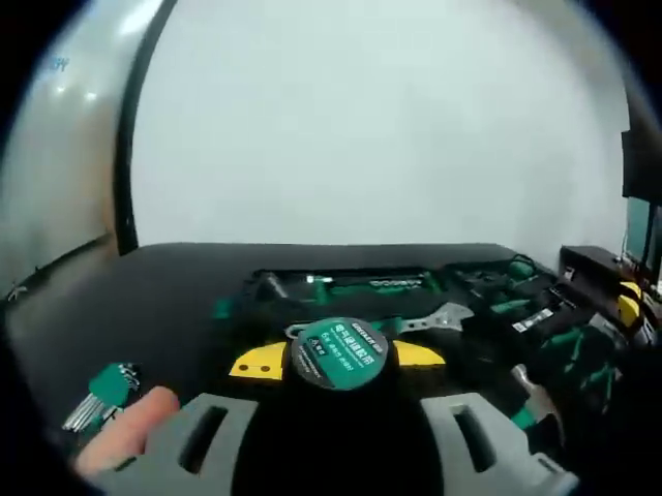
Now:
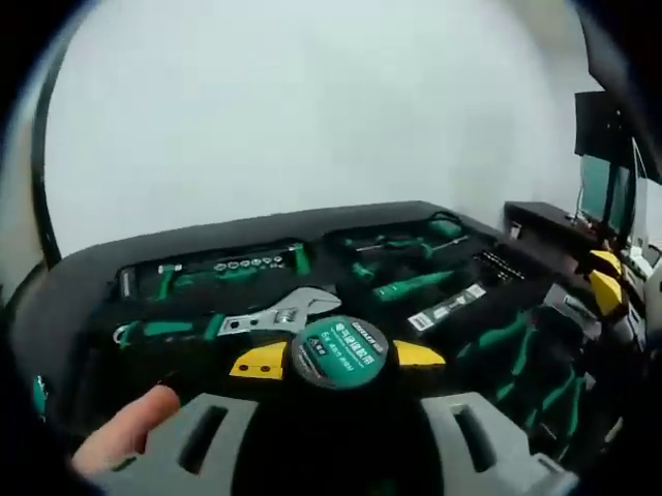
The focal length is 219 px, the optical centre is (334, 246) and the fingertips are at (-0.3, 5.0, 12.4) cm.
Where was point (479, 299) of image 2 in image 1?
[549, 317]
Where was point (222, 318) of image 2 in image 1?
[401, 320]
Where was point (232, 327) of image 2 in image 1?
[409, 326]
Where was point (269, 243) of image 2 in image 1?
[401, 269]
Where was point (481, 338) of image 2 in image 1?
[552, 338]
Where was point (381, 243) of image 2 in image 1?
[480, 276]
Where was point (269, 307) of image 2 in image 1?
[429, 314]
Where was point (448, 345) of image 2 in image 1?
[536, 340]
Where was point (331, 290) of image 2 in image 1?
[466, 306]
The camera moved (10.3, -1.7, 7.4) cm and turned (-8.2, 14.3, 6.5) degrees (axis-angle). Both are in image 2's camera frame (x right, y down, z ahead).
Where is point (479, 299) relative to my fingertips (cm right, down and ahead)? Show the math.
Same point in image 1: (549, 317)
Lens distortion: too large to triangulate
Depth by eye ≈ 17.5 cm
Right of the camera ≈ 14.1 cm
Down from the camera ≈ 5.1 cm
Offset = (right, down, depth) - fingertips = (14.1, 5.1, 17.5) - (-0.3, 5.0, 12.4) = (14.4, 0.1, 5.1) cm
Between the fingers? no
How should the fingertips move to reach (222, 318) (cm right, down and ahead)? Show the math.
Same point in image 1: (401, 320)
Lens distortion: too large to triangulate
Depth by eye ≈ 14.5 cm
Right of the camera ≈ -8.6 cm
Down from the camera ≈ 5.5 cm
Offset = (right, down, depth) - fingertips = (-8.6, 5.5, 14.5) - (-0.3, 5.0, 12.4) = (-8.3, 0.5, 2.1) cm
Between the fingers? no
